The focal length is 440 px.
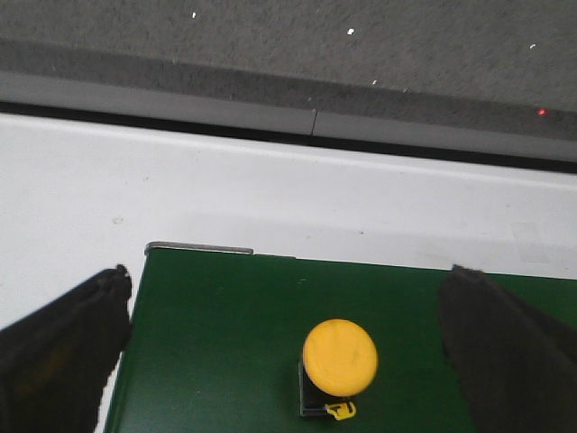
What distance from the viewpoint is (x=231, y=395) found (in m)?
0.275

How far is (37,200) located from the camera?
0.411 m

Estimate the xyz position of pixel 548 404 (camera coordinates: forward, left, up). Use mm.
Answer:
(73, -43, -34)

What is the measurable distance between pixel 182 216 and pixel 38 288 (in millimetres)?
130

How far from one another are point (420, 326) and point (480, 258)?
0.152 m

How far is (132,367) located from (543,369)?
0.260 metres

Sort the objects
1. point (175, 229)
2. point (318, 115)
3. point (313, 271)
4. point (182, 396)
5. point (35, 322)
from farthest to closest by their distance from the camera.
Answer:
point (318, 115)
point (175, 229)
point (313, 271)
point (182, 396)
point (35, 322)

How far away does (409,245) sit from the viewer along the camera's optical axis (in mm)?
429

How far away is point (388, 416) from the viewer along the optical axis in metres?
0.278

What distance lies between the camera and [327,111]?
0.444 m

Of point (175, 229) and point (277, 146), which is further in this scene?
point (277, 146)

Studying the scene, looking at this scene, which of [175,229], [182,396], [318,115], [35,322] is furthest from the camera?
[318,115]

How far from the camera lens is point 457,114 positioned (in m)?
0.436

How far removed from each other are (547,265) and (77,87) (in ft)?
1.613

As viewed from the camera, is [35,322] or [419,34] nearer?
[35,322]

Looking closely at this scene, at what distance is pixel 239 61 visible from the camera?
0.411 metres

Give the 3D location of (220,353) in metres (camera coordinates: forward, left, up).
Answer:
(0.289, 0.045, -0.102)

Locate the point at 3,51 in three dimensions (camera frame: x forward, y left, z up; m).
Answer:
(0.406, 0.261, 0.132)

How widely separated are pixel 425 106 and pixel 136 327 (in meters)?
0.321

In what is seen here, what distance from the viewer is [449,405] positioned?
28.6cm

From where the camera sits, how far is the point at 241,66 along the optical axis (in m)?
0.408

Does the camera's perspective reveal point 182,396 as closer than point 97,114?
Yes

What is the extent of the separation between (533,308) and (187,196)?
1.244 feet
